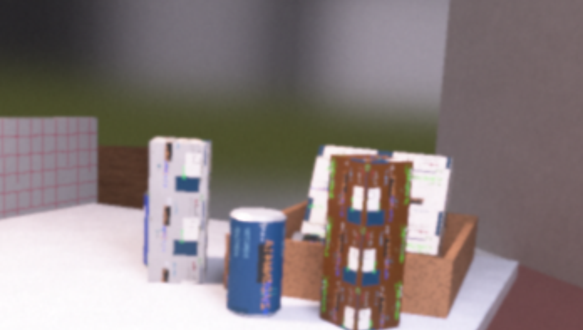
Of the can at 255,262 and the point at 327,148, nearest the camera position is the can at 255,262.
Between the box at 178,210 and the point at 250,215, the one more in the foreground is the point at 250,215.
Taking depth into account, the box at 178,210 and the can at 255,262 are 0.18 m apart.
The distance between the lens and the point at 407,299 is 0.94 m.
